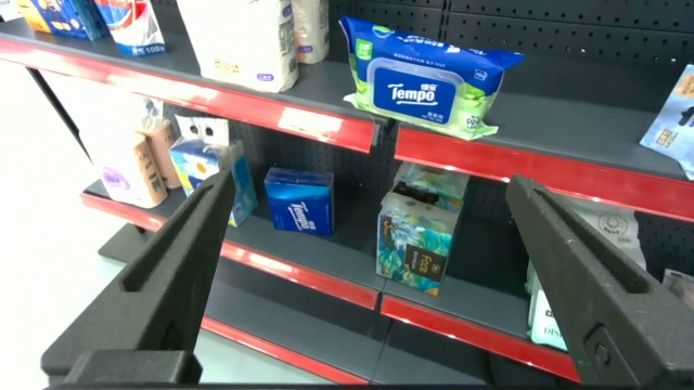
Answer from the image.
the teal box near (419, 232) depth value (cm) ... 61.7
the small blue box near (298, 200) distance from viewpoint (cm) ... 80.1
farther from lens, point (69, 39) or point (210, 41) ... point (69, 39)
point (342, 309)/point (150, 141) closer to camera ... point (150, 141)
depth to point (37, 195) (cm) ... 148.6
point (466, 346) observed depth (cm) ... 105.4
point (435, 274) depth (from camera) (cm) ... 67.7
